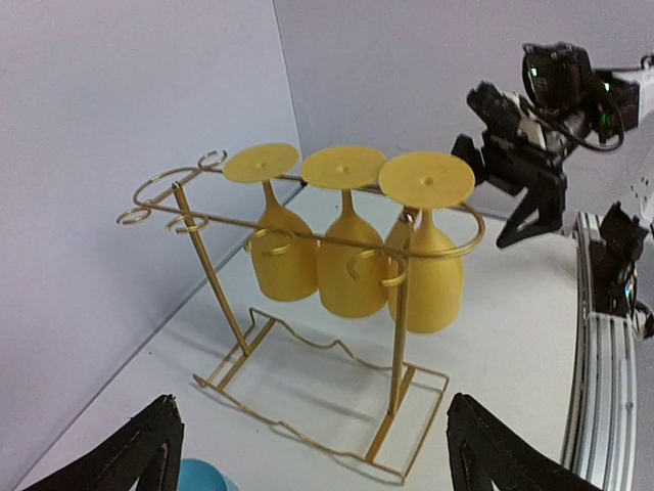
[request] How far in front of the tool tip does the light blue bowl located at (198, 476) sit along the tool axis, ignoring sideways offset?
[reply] About 0.081 meters, forward only.
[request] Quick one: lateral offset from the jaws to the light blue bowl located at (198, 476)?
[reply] 0.113 meters to the left or so.
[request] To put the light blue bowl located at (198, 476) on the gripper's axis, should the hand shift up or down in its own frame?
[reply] Move down.
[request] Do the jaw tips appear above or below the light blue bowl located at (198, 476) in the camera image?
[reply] The jaw tips appear above the light blue bowl located at (198, 476) in the camera image.
